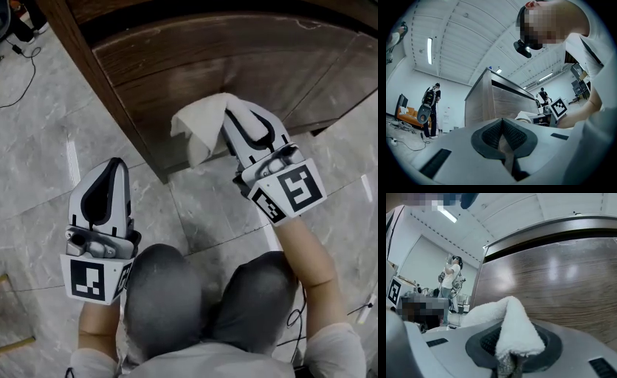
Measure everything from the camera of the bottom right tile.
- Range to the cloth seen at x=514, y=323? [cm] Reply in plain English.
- The range from the camera to the cloth seen at x=514, y=323 is 7.1 cm.
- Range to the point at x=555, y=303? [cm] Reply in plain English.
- The range from the camera to the point at x=555, y=303 is 10.2 cm.
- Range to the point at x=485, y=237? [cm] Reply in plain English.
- The range from the camera to the point at x=485, y=237 is 261.0 cm.
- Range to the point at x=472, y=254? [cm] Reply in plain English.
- The range from the camera to the point at x=472, y=254 is 382.3 cm.
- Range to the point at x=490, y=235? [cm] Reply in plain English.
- The range from the camera to the point at x=490, y=235 is 248.3 cm.
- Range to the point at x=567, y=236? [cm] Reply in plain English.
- The range from the camera to the point at x=567, y=236 is 10.8 cm.
